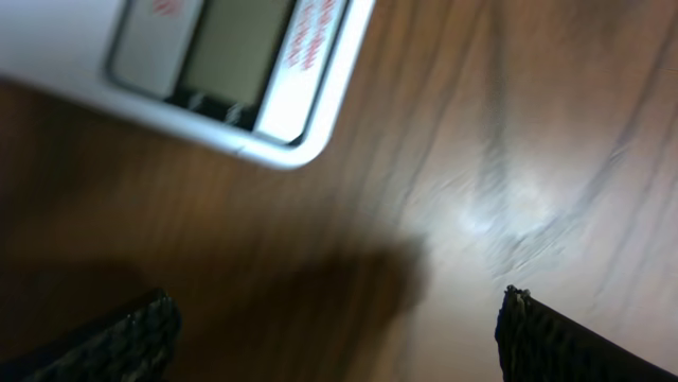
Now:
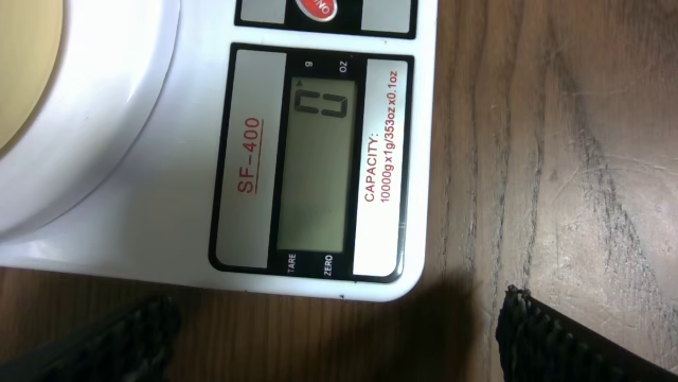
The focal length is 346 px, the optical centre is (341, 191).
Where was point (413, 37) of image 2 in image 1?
out of view
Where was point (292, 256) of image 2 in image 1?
[198, 96]
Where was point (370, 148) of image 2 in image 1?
[306, 10]
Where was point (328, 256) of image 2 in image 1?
[236, 106]
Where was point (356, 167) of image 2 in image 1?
[288, 22]
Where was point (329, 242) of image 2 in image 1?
[240, 92]
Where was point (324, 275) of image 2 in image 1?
[226, 122]
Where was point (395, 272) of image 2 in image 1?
[298, 139]
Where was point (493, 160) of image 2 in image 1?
[416, 74]
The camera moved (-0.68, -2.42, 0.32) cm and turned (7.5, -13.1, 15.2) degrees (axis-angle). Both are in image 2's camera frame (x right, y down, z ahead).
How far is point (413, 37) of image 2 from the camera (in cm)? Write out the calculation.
Same point in image 1: out of view, so can't triangulate
Estimated depth ≈ 10.6 cm
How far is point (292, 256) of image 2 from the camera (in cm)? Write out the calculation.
Same point in image 1: (198, 96)
Lens distortion: small
With the camera's turn undone = (198, 96) rotated by (-7.5, 13.1, -15.2) degrees = (273, 175)
Shift in y = 175 - 256 = -81 px
Pixels from centre = 175 - 191 = -16 px
Depth = (focal length · move down - pixels from centre · move ahead) / shift = (346 · (-2.42) - (-16) · 0.32) / (-81) = (-837.32 - (-5.12)) / (-81) = -832.2 / (-81) = 10.3 cm
